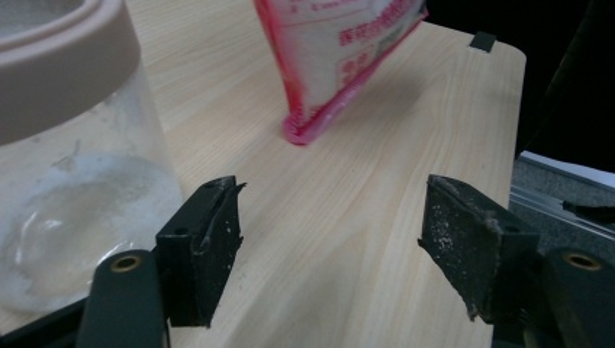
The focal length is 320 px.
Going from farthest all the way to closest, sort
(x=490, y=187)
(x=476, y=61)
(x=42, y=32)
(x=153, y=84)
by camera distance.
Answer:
(x=476, y=61)
(x=153, y=84)
(x=490, y=187)
(x=42, y=32)

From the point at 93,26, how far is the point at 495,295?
0.108m

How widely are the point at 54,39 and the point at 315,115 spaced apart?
13.7cm

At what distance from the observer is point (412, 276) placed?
136 millimetres

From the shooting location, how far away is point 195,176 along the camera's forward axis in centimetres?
16.3

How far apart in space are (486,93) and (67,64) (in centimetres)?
27.1

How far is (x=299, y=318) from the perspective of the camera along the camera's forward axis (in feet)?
0.392

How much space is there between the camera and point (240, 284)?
126mm

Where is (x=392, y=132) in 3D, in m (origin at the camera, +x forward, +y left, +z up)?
(0.204, -0.055, 0.027)

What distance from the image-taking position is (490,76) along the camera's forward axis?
0.894 ft

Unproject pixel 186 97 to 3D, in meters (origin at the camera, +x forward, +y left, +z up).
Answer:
(0.209, 0.081, 0.051)

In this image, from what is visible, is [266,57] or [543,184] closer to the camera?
[266,57]

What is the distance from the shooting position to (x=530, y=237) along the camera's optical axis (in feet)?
0.215

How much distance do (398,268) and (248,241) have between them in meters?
0.067

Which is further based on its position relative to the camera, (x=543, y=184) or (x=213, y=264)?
(x=543, y=184)

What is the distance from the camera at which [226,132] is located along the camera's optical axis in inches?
7.42

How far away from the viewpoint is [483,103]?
0.786 ft

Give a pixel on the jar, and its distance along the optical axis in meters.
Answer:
(68, 167), 0.078 meters
